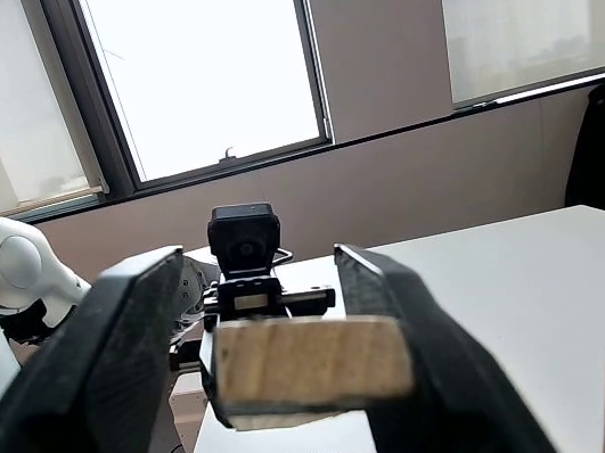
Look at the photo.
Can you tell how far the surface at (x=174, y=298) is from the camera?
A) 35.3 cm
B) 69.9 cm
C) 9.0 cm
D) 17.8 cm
C) 9.0 cm
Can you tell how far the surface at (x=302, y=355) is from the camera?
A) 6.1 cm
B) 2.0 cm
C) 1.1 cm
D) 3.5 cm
A) 6.1 cm
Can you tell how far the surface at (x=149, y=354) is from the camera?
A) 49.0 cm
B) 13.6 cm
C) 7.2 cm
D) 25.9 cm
C) 7.2 cm
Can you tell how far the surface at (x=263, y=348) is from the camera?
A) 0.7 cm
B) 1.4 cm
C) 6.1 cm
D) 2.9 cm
C) 6.1 cm
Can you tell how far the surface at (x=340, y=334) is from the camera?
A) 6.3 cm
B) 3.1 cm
A) 6.3 cm
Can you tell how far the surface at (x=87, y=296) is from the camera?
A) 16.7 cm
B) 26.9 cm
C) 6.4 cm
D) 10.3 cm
C) 6.4 cm
